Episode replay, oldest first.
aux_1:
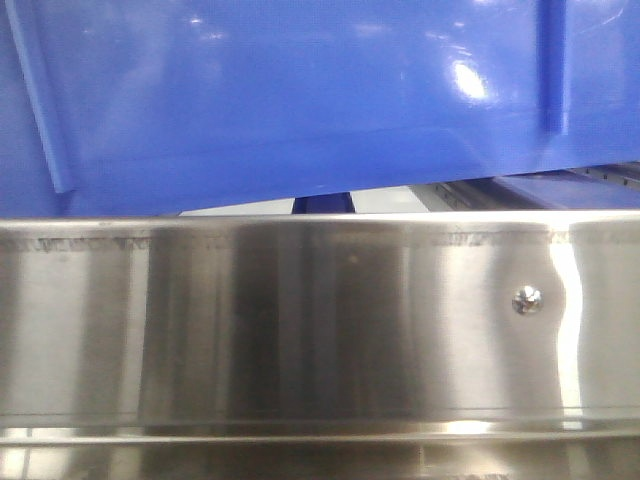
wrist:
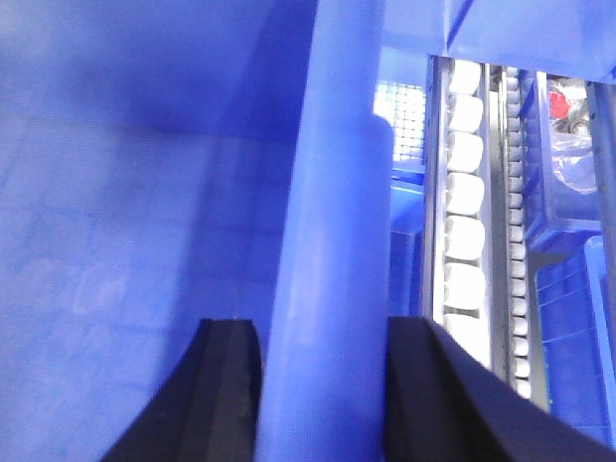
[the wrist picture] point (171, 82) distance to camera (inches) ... 10.3
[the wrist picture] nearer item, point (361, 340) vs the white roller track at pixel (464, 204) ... point (361, 340)
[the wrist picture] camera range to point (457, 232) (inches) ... 13.8
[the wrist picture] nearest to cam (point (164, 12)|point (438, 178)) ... point (164, 12)
